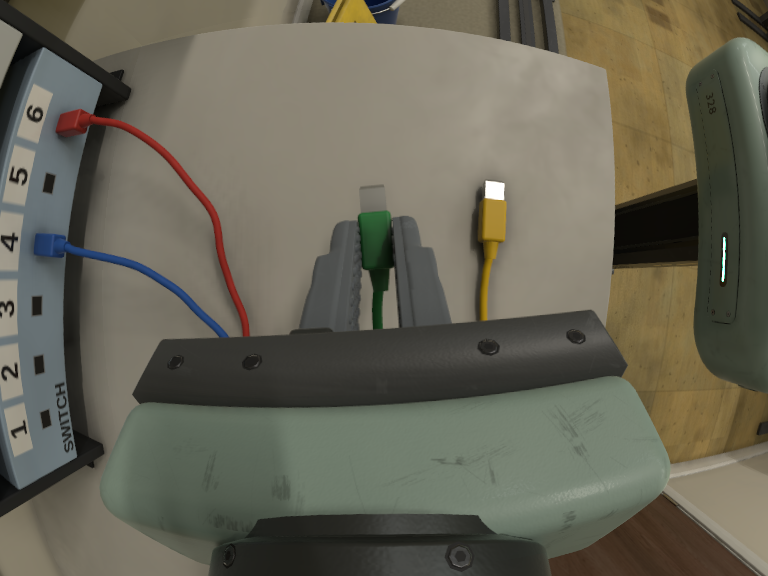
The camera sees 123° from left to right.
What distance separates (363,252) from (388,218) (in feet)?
0.06

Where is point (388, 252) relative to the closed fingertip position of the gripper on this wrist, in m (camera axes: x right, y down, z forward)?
(0.005, 0.007, -0.005)

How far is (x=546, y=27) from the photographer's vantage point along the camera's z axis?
101.6 cm

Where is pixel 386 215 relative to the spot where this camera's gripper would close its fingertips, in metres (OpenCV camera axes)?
(0.005, -0.009, -0.006)

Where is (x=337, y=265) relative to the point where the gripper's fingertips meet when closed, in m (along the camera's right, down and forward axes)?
(-0.013, 0.015, -0.037)

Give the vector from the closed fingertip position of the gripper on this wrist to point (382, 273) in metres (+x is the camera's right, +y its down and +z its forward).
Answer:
(0.003, 0.017, -0.003)

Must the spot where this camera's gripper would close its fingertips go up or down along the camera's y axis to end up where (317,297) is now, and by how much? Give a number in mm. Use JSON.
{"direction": "down", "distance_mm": 26}

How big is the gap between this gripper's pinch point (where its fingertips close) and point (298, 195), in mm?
85

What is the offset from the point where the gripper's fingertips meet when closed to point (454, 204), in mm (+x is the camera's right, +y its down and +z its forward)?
(47, -29, 54)

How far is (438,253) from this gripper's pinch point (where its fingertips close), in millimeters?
66

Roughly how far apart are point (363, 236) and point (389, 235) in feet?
0.04

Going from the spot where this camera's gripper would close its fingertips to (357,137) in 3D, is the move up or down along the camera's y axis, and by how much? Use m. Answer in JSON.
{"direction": "up", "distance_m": 0.074}

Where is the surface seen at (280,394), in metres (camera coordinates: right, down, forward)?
(-0.020, 0.021, 0.066)

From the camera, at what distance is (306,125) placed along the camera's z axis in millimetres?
218

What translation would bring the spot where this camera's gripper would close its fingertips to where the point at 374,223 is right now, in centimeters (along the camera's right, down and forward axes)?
(-0.1, -0.6, -0.6)

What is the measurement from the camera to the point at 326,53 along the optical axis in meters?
0.22

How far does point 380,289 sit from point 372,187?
1.84 inches

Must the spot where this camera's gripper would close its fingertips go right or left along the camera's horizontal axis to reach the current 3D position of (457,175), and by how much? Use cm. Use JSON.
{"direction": "right", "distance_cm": 5.0}

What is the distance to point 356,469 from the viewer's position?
0.05m

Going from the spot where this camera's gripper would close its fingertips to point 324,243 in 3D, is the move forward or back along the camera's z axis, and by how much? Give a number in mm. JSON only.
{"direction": "forward", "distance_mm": 57}
